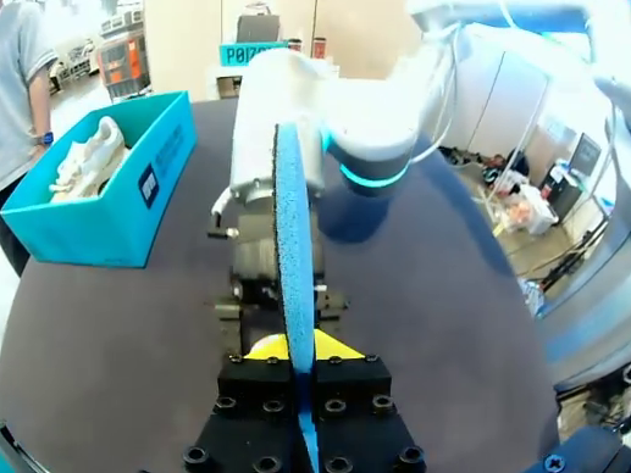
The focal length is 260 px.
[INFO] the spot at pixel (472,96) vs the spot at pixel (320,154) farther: the spot at pixel (472,96)
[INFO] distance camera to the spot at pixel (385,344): 295mm
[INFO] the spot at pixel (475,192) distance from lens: 1890mm
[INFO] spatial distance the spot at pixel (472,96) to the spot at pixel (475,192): 859mm
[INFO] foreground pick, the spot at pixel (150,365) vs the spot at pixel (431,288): the spot at pixel (150,365)
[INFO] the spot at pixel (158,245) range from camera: 352mm
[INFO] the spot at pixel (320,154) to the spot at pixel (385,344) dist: 237mm
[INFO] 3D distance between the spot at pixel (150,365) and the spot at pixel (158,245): 189mm
